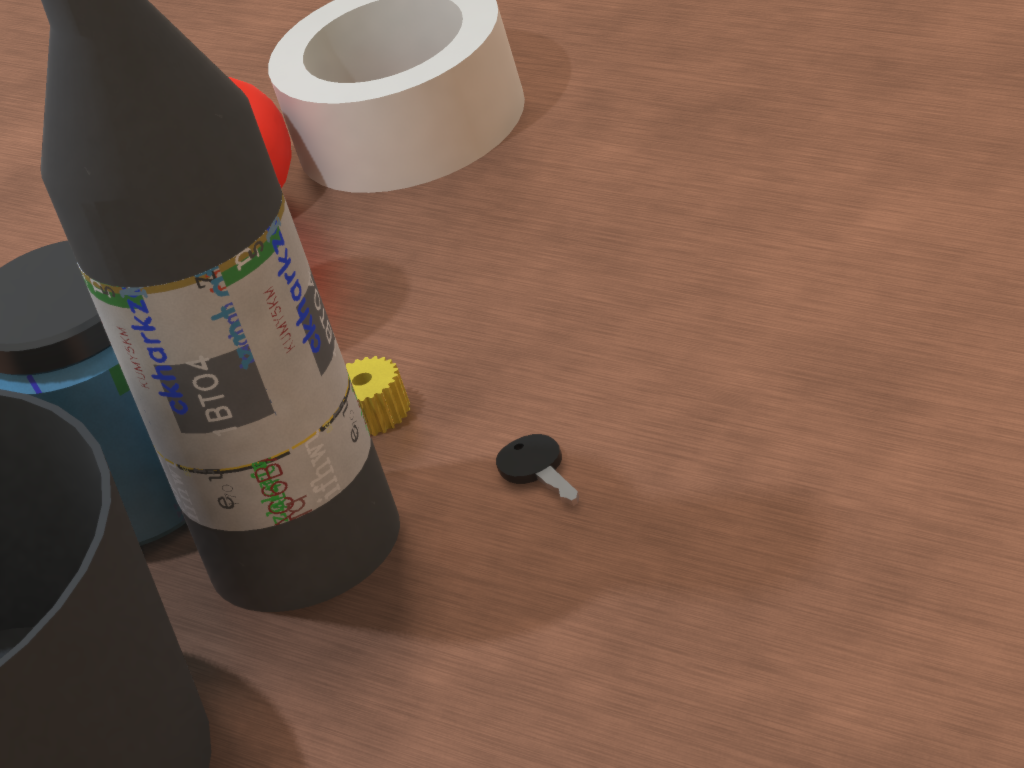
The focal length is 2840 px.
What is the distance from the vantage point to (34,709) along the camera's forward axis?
894 millimetres

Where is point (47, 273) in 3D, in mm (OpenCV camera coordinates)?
(-178, -42, 1089)

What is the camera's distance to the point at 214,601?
107.0cm

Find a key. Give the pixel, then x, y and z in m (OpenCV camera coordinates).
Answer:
(535, 465), at (0.009, 0.031, 1.080)

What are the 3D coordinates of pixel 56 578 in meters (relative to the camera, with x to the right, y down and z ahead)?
(-0.170, 0.072, 1.058)

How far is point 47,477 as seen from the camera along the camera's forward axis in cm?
102.1

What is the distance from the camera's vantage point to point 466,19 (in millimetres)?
1288

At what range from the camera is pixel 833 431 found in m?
1.055

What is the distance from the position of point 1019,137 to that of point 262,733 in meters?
0.416

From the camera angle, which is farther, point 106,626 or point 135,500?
point 135,500

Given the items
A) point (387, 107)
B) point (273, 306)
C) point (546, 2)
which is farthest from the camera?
point (546, 2)

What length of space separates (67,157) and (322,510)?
0.166 metres

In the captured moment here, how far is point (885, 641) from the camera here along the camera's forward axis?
95.6 cm

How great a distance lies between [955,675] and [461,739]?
16.9cm

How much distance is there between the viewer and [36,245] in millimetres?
1323

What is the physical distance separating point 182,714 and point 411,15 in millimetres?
461

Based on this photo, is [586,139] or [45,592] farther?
[586,139]

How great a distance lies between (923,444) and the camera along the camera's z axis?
1036 mm
